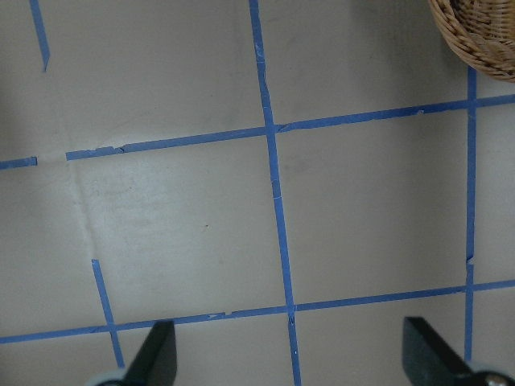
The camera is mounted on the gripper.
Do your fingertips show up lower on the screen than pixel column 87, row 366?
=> no
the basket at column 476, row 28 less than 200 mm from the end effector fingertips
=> no
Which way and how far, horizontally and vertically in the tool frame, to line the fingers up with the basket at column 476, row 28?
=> 221 mm to the right / 207 mm up
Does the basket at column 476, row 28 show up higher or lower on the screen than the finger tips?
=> higher
